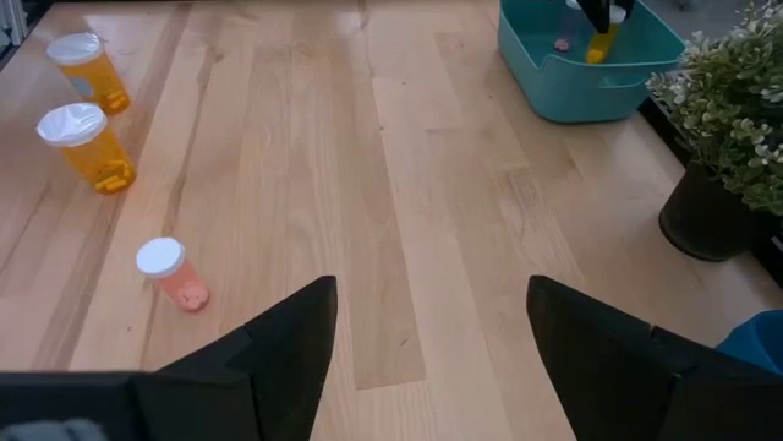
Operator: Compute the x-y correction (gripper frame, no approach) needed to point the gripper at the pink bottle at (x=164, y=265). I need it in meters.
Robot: Shift 0.151 meters to the left and 0.053 meters down.
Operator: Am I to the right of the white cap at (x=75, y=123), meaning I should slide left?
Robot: Yes
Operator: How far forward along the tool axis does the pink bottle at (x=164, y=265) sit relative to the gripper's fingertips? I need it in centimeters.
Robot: Estimated 12.0 centimeters.
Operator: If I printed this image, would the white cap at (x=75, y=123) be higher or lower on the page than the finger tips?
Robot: The white cap at (x=75, y=123) is higher in the image.
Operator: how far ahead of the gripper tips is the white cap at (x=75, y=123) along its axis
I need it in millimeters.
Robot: Roughly 216 millimeters ahead of the tips.
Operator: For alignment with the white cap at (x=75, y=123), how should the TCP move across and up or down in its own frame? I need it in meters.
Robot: To center the white cap at (x=75, y=123) on the tool axis, the gripper moves 0.259 meters to the left and 0.020 meters up.
